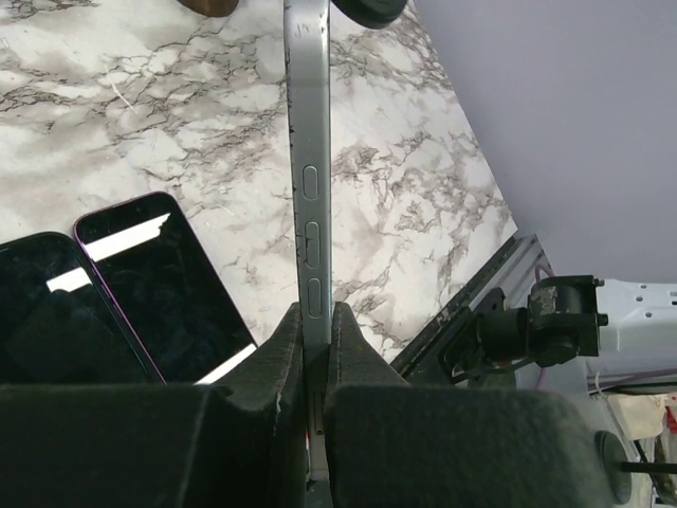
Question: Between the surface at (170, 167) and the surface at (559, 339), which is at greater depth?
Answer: The surface at (559, 339).

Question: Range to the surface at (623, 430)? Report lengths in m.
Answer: 0.796m.

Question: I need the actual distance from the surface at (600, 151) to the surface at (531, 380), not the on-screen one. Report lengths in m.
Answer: 0.371m.

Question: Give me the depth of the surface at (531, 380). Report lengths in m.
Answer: 0.608m.

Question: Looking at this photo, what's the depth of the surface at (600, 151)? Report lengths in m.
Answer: 0.644m.

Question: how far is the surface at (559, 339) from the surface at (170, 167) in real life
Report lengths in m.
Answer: 0.406m.

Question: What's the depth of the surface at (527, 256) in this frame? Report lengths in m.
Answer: 0.724m.

